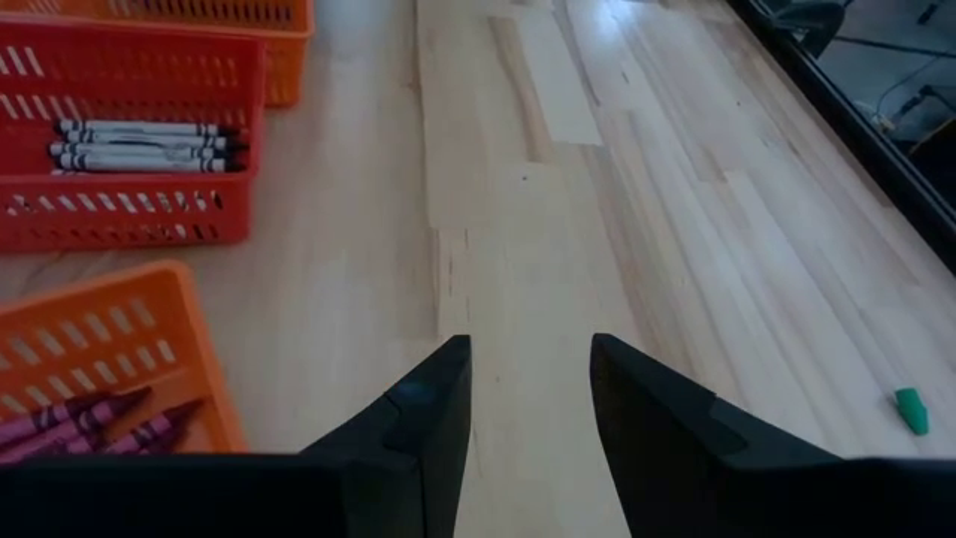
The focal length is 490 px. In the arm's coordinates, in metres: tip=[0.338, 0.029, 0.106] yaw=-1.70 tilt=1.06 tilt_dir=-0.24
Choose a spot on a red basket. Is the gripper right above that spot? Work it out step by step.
Red basket: pixel (135, 209)
Where the gripper would land: (449, 495)
Gap right in the image: about -0.154 m
Gap up in the image: about 0.103 m
Image right, in the arm's axes = (cos(yaw), sin(yaw)) = (cos(-1.70), sin(-1.70)) = (-0.129, -0.992)
Image up, in the arm's axes = (-sin(yaw), cos(yaw)) = (0.992, -0.129)
Move = gap right * image right + gap up * image up = -0.154 * (-0.129, -0.992) + 0.103 * (0.992, -0.129) = (0.122, 0.139) m
Goal = tip + move = (0.338, 0.029) + (0.122, 0.139) = (0.460, 0.168) m
Distance to move = sqrt(0.122^2 + 0.139^2) = 0.185 m
Lined up (within 0.02 m)? 0.185 >= 0.02, so no
